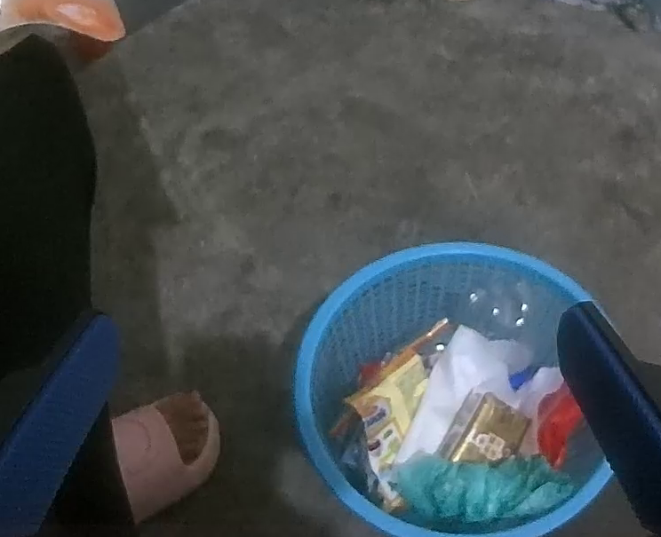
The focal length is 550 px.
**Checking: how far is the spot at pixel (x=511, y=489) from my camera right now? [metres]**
around 0.320 m

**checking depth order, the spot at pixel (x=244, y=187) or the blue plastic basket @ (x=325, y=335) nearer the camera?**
the blue plastic basket @ (x=325, y=335)

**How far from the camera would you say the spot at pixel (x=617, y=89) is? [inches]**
around 32.2 in

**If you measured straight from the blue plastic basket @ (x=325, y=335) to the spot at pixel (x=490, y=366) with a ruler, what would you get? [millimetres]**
around 123 mm

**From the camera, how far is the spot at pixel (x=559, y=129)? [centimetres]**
around 76.5 cm

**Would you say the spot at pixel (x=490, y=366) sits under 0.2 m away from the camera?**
no

